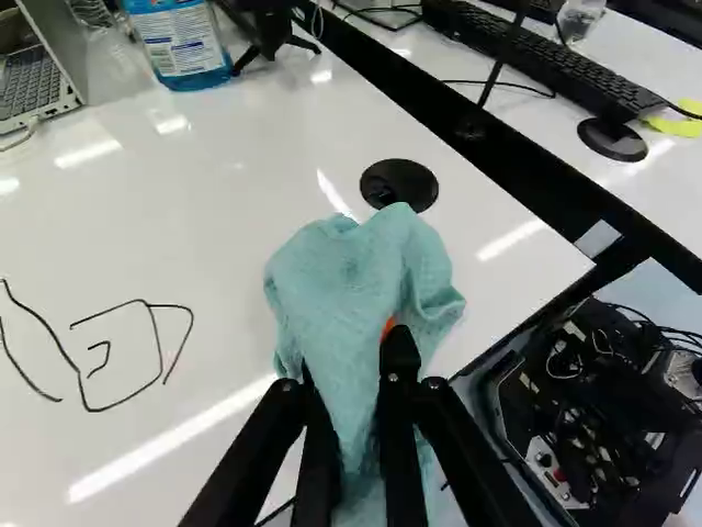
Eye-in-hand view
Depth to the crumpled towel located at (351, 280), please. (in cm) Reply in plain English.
Estimated at 15.1 centimetres.
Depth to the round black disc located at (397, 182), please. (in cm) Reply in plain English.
Estimated at 29.8 centimetres.
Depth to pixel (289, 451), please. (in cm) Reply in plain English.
Estimated at 17.5 centimetres.
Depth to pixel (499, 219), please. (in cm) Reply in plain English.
Estimated at 27.5 centimetres.
